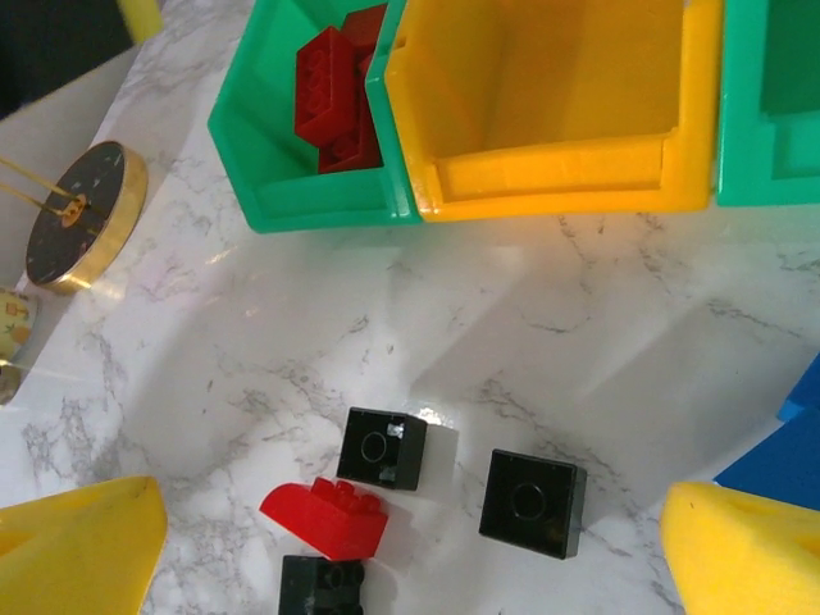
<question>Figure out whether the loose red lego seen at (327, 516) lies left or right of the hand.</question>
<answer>The loose red lego seen at (327, 516)? left.</answer>
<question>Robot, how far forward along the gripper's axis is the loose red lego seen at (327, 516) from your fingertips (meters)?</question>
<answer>Approx. 0.085 m.</answer>
